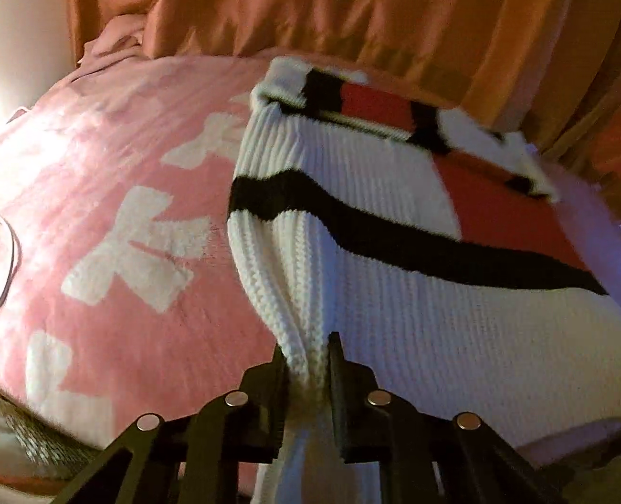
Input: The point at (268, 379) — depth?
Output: I'd estimate 86 mm.
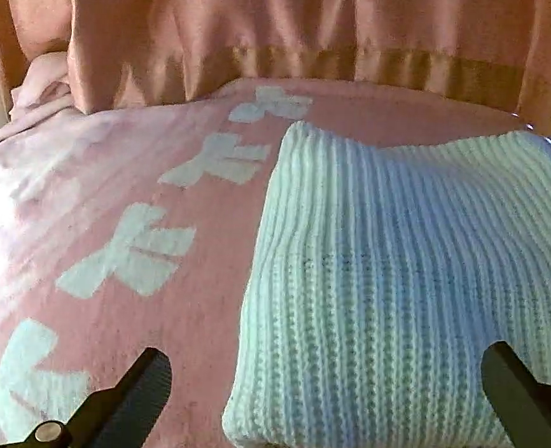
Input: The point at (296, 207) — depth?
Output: I'd estimate 223 mm.
